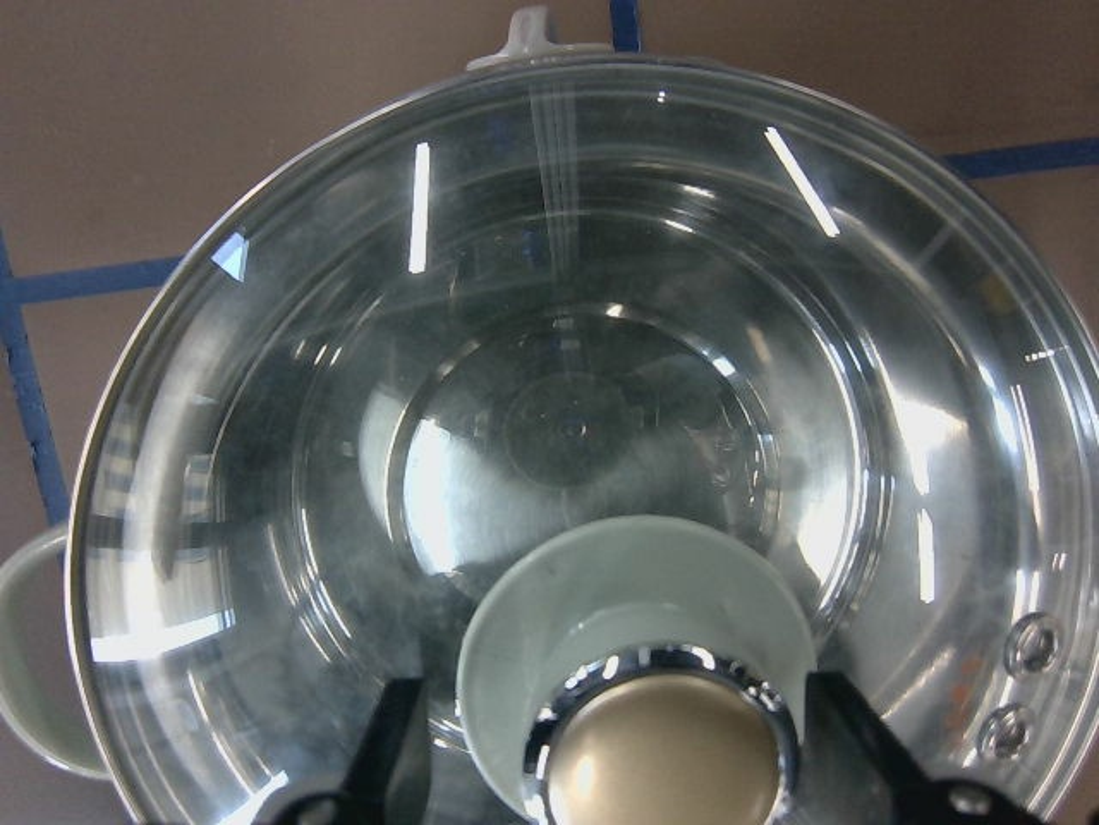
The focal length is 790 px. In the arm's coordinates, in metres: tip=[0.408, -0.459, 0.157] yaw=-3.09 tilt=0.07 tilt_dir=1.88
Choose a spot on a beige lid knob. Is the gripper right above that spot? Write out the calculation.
Beige lid knob: at (665, 748)
Going straight down, the gripper lands at: (582, 521)
Error right in the image ≈ 0.005 m
Error up in the image ≈ 0.014 m, after correcting for the viewing angle (in raw pixels, the point is below the landing spot)
Image right, in the arm's axes = (cos(yaw), sin(yaw)) = (cos(-3.09), sin(-3.09)) = (-0.999, -0.052)
Image up, in the arm's axes = (-sin(yaw), cos(yaw)) = (0.052, -0.999)
Move = error right × image right + error up × image up = 0.005 × (-0.999, -0.052) + 0.014 × (0.052, -0.999) = (-0.004, -0.014) m
Goal = tip + move = (0.408, -0.459) + (-0.004, -0.014) = (0.404, -0.473) m
Distance to move = √((-0.004)² + (-0.014)²) = 0.015 m
Lined up (within 0.02 m)? 0.015 < 0.02, so yes
